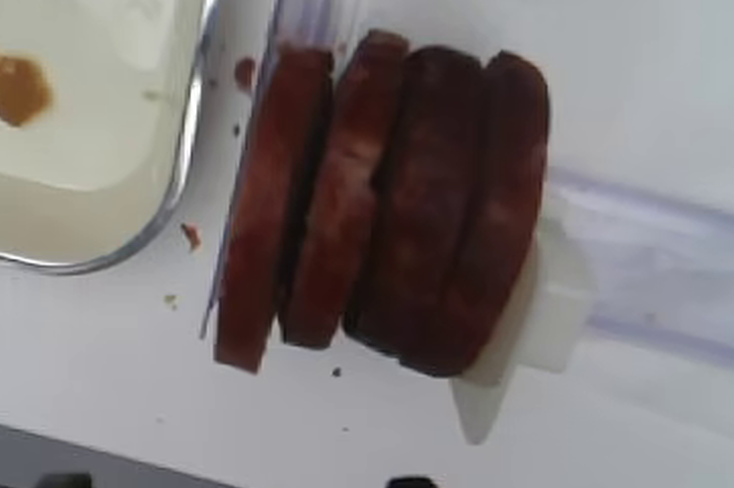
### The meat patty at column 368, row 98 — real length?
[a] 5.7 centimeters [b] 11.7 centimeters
[a]

